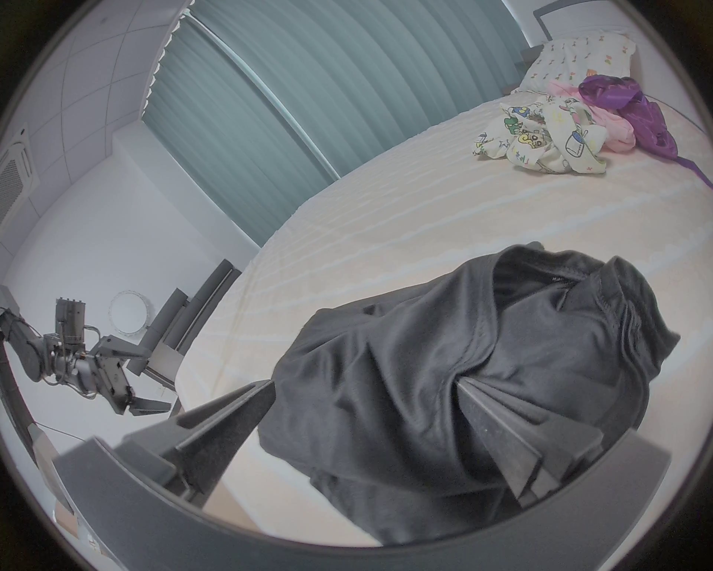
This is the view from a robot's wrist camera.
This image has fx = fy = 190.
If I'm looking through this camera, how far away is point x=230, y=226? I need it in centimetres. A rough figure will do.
216cm

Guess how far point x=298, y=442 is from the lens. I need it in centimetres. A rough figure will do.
12cm

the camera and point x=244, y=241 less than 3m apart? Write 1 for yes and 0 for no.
1

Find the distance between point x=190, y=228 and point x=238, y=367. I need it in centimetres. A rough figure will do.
244cm

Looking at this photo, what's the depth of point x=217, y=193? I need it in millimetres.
1896mm

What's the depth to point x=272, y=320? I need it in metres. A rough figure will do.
0.36m

